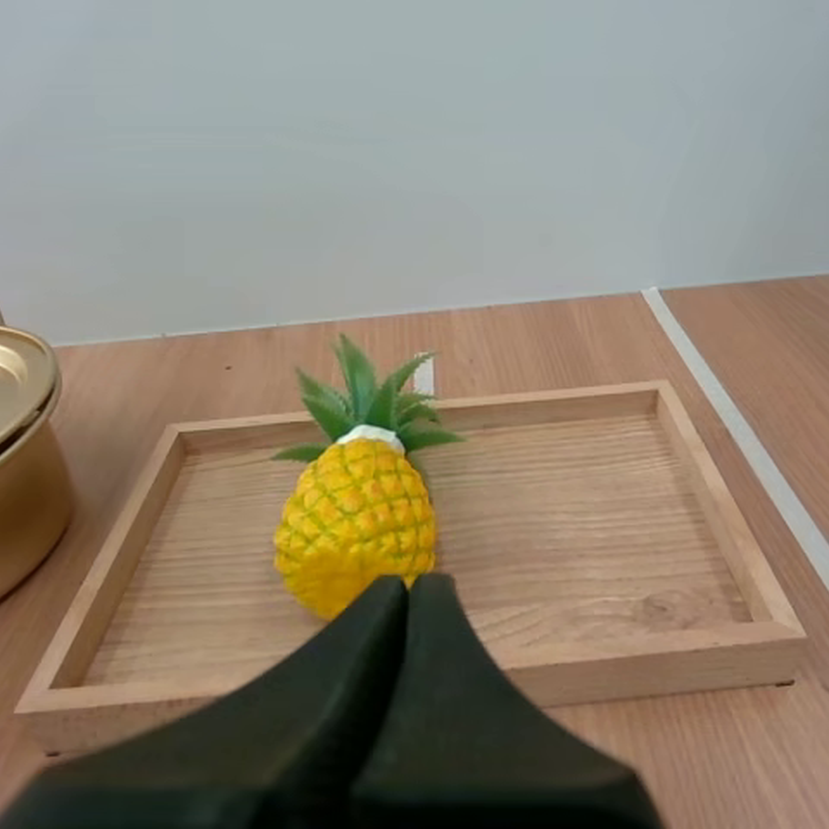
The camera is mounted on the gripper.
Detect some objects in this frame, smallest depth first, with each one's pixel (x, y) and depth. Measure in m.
1. yellow toy pineapple: [360, 512]; 0.222 m
2. wooden tray: [593, 543]; 0.278 m

